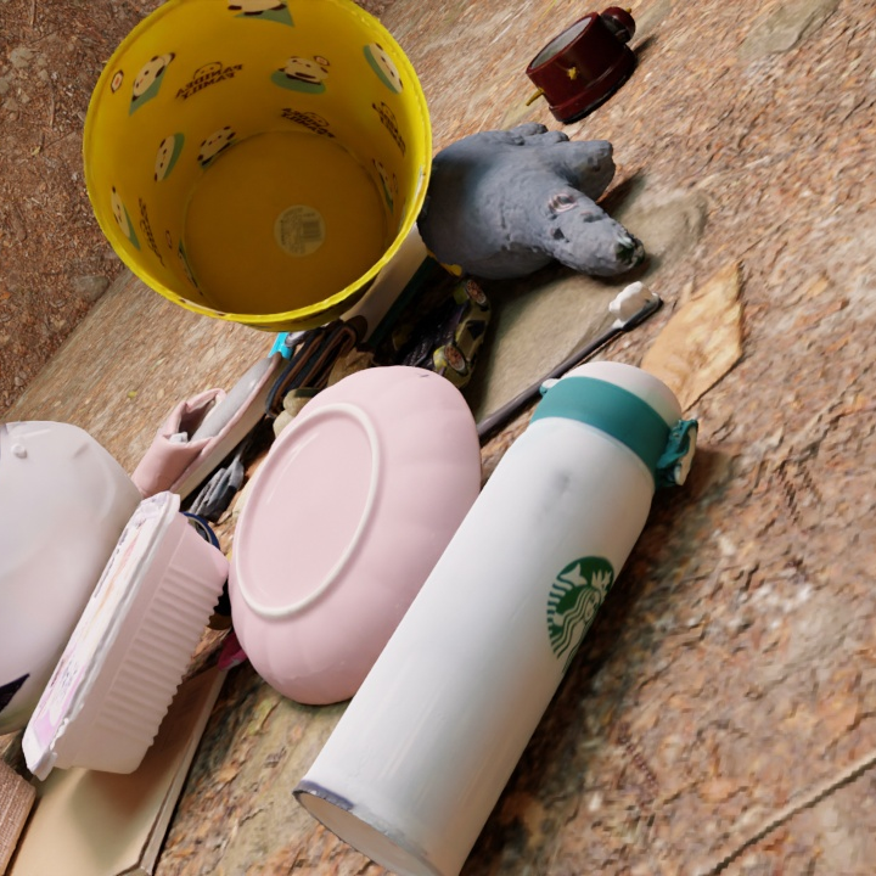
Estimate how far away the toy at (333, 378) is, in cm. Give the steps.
Edge pixels: (368, 353), (225, 517)
Real size ≈ 15.3 cm
Size in pixels = √((368 - 225)² + (517 - 353)²) = 218 px
Focal length ≈ 1120 px
Depth = focal length · real size / size in pixels = 1120 · 15.3 / 218 = 78.6 cm
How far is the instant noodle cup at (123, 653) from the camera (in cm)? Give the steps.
Edge pixels: (178, 499), (40, 779)
Real size ≈ 18.9 cm
Size in pixels = √((178 - 40)² + (779 - 499)²) = 312 px
Depth = focal length · real size / size in pixels = 1120 · 18.9 / 312 = 67.8 cm
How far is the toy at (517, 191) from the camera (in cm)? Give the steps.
Edge pixels: (423, 241), (640, 241)
Real size ≈ 15.5 cm
Size in pixels = 640 - 423 = 217 px
Depth = focal length · real size / size in pixels = 1120 · 15.5 / 217 = 80.0 cm
